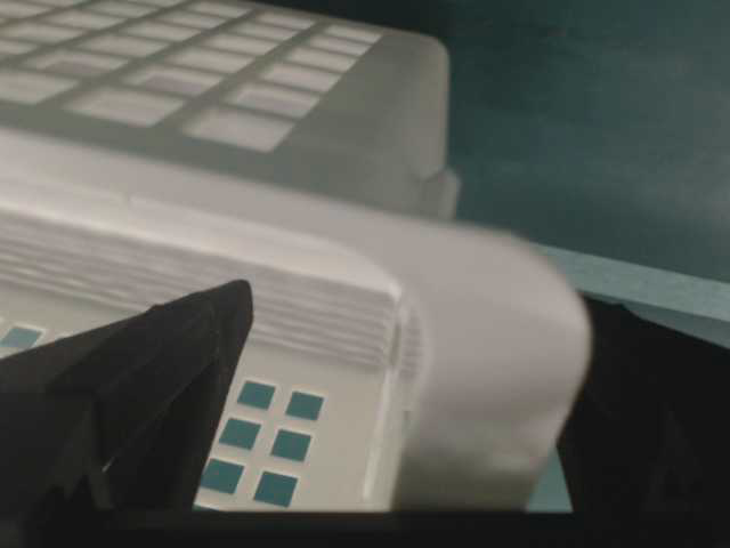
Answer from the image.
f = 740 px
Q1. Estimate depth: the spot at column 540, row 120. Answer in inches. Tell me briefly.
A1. The distance between the lens and the spot at column 540, row 120 is 7.4 inches.

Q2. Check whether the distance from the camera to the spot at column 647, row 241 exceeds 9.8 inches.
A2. No.

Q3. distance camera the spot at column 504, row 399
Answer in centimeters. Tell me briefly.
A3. The distance between the lens and the spot at column 504, row 399 is 8.0 centimeters.

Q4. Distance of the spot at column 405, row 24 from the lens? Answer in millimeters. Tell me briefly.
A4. In this image, the depth of the spot at column 405, row 24 is roughly 181 millimeters.

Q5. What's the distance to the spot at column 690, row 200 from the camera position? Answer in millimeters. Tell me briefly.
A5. The depth of the spot at column 690, row 200 is 191 millimeters.

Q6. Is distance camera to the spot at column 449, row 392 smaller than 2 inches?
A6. No.

